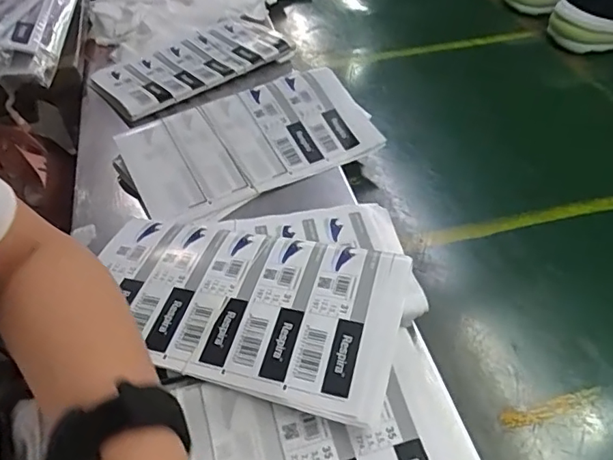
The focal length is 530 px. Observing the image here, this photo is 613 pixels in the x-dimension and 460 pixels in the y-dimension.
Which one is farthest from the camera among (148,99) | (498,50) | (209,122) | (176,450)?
(498,50)

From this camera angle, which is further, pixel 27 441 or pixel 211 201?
pixel 211 201

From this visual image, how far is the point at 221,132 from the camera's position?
549 mm

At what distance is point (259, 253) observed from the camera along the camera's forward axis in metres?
0.430

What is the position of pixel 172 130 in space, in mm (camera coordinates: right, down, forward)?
(-139, -103, 549)

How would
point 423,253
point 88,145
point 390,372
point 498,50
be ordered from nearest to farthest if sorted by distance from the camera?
point 390,372
point 423,253
point 88,145
point 498,50

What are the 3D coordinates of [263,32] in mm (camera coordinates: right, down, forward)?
(-59, -270, 725)

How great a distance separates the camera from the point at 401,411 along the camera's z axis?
0.352 m

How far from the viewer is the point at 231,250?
1.413 ft

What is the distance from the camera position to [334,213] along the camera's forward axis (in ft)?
1.589

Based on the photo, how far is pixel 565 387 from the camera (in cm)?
39.6

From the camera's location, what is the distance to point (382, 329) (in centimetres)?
37.6

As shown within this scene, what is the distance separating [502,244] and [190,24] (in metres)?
0.534

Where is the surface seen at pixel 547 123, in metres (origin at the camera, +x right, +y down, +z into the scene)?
(0.333, -0.147, 0.733)

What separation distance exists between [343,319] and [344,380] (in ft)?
0.142

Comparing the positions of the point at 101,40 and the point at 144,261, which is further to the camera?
the point at 101,40

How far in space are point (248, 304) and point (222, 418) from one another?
81 mm

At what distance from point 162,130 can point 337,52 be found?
0.366m

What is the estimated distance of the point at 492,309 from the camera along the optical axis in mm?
451

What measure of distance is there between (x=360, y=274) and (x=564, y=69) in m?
0.537

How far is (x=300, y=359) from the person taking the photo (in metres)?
0.362

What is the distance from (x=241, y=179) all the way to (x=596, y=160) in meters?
0.418
